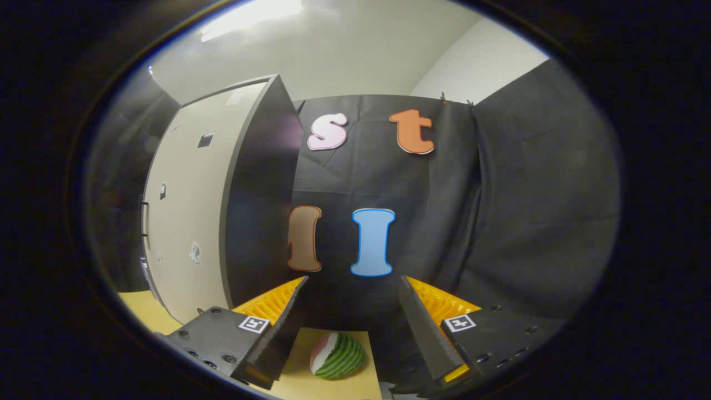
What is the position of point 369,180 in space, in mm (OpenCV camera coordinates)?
(34, -118, 704)

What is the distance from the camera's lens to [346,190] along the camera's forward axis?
0.70 metres

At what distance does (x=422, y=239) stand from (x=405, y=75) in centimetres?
181.8

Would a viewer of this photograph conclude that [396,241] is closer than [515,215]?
No

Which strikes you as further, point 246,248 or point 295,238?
point 295,238

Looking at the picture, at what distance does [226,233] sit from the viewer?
256 mm

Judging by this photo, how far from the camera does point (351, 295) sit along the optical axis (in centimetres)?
67.6

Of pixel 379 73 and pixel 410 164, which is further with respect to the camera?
pixel 379 73

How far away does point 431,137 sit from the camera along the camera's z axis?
0.71m

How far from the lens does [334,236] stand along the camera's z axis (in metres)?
0.69

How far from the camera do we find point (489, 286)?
48.0 cm

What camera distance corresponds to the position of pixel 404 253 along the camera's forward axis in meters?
0.68

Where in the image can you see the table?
[311, 383]

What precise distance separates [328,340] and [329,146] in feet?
2.81

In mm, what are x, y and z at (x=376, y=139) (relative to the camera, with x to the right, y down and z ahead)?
(69, -330, 719)

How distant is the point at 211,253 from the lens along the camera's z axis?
0.24 m

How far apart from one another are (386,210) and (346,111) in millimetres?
559

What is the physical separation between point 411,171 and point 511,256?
54.2cm
